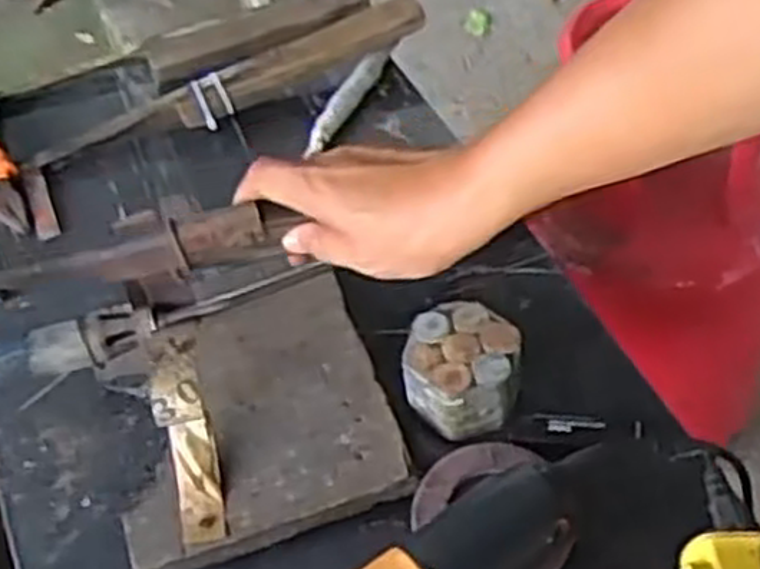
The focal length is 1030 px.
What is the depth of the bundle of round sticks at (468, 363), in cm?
66.4
